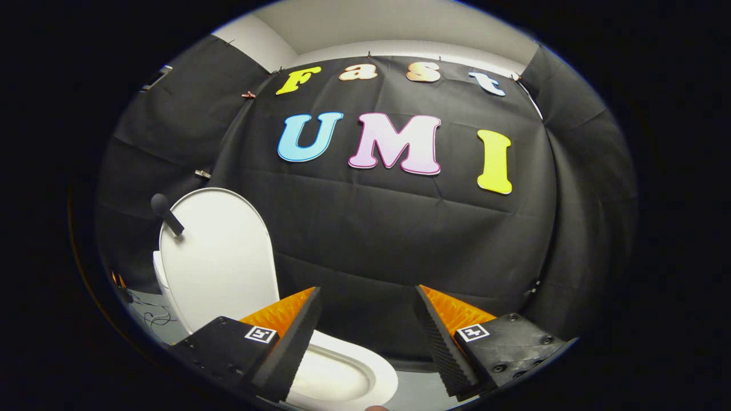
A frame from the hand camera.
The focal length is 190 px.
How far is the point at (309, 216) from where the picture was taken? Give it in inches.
Looks like 29.2 inches.
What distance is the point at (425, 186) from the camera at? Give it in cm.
Maybe 67.6 centimetres.
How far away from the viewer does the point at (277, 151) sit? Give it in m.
I'd say 0.844 metres.
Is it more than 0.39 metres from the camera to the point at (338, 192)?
yes
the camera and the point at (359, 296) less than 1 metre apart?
yes
